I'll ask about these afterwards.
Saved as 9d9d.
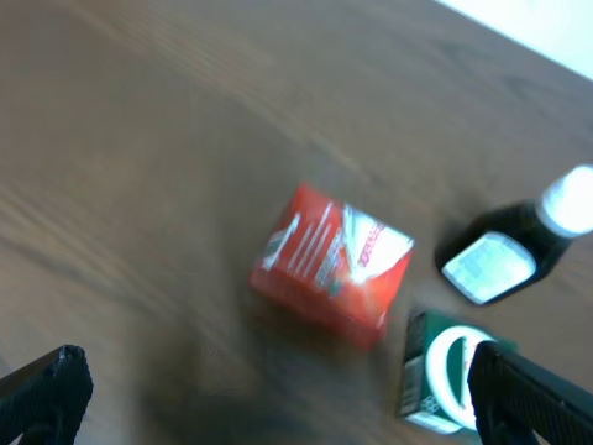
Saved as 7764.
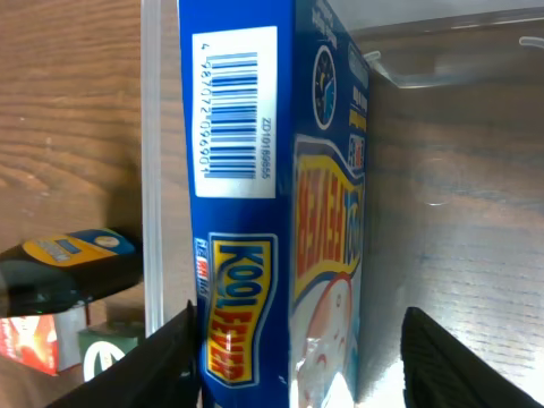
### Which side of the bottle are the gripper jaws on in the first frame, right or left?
left

